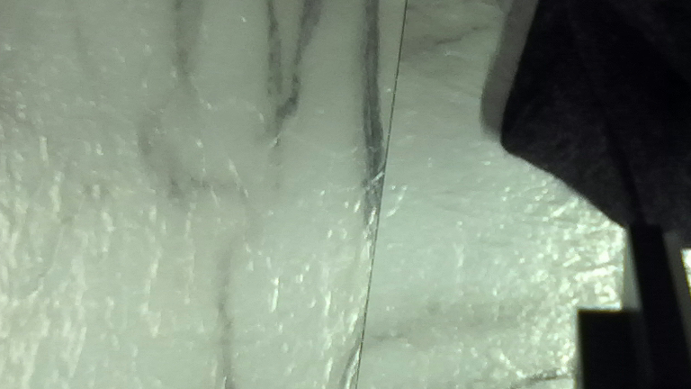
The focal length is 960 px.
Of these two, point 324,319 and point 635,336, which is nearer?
point 635,336

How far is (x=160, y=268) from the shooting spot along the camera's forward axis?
0.23m

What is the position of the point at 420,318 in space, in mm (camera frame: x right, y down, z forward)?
(18, 29, 232)

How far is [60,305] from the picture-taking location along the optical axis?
0.23 meters

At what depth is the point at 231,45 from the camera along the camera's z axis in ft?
0.72

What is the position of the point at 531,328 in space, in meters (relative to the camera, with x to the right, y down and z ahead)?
(0.045, 0.032, 0.234)

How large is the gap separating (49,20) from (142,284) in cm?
5.7

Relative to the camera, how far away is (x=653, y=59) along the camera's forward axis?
7.43 inches

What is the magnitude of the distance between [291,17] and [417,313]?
7.2 centimetres

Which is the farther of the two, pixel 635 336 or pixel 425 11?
pixel 425 11

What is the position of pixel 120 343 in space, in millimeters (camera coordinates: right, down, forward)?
(-49, 33, 229)

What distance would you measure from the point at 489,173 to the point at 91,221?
0.285 feet

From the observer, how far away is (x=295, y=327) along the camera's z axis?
23.1 cm

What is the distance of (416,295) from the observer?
0.23 meters

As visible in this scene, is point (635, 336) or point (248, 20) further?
point (248, 20)

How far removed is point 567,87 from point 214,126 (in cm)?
7.6

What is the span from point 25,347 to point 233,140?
0.06 metres

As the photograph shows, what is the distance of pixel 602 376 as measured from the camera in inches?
4.73

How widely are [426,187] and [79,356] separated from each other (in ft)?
0.28

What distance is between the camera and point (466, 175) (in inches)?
8.95

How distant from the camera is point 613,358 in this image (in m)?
0.12
